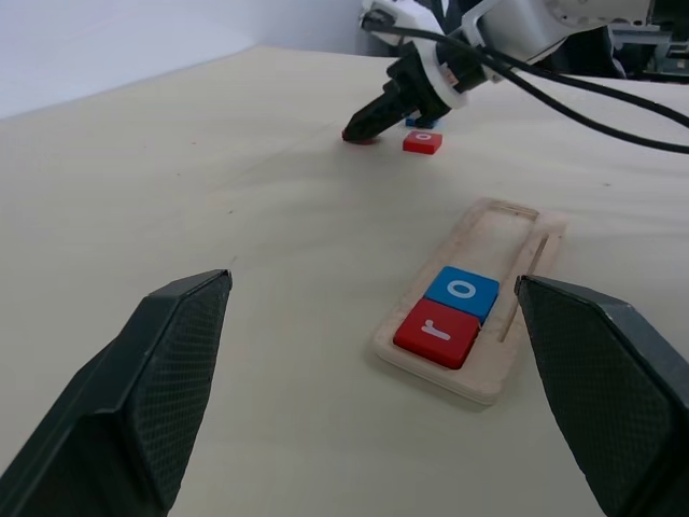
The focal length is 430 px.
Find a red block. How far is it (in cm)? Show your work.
Location: (436, 333)
Edge pixels: (406, 318), (471, 346)
Span in pixels = sqrt((471 - 406)**2 + (346 - 318)**2) = 71 px
Physical span ~ 2.9 cm
Depth = focal length * physical span / span in pixels = 430 * 2.9 / 71 = 17.6 cm
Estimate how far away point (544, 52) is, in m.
0.286
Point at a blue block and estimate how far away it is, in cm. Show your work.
Location: (465, 291)
Edge pixels: (436, 278), (492, 303)
Span in pixels = sqrt((492 - 436)**2 + (303 - 278)**2) = 61 px
Physical span ~ 2.9 cm
Depth = focal length * physical span / span in pixels = 430 * 2.9 / 61 = 20.4 cm
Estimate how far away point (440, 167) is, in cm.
34.1
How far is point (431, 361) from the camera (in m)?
0.176
